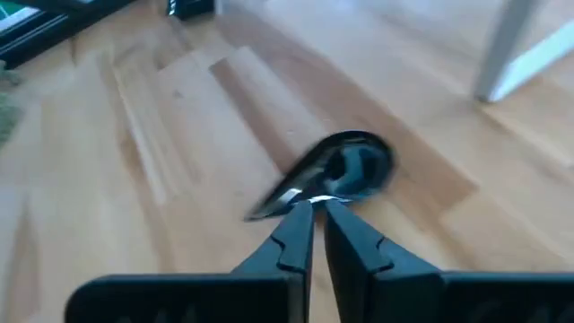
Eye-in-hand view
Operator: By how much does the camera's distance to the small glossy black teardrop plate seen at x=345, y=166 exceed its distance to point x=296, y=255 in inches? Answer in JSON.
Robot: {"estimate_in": 4.5}
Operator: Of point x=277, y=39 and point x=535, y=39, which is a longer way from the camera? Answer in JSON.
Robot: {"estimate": "point x=277, y=39"}
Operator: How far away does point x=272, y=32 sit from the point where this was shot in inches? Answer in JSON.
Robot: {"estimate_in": 11.2}
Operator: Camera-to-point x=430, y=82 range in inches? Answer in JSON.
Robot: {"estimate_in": 8.2}
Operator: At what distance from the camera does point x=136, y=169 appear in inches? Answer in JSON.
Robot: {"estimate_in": 9.3}
